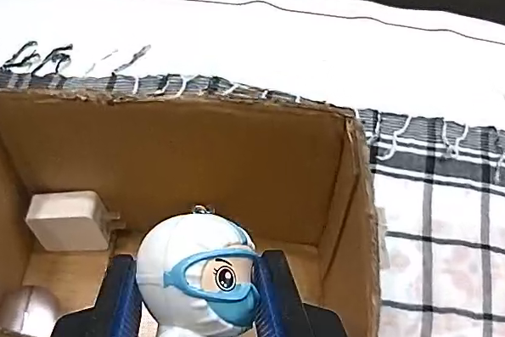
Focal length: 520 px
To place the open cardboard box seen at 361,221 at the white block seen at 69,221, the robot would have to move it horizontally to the left in the image.
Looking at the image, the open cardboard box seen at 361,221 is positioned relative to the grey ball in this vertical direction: up.
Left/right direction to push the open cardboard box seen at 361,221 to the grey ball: left.
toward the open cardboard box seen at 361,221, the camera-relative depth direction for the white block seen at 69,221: closer
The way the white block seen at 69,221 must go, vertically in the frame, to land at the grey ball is down.
